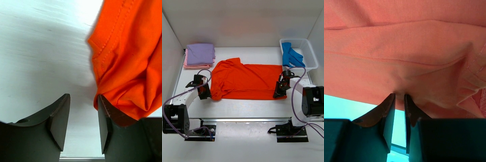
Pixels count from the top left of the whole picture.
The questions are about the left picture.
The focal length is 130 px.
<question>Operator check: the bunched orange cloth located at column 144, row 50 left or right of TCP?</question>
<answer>right</answer>
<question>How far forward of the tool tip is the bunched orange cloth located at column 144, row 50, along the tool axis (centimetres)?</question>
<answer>2.8</answer>
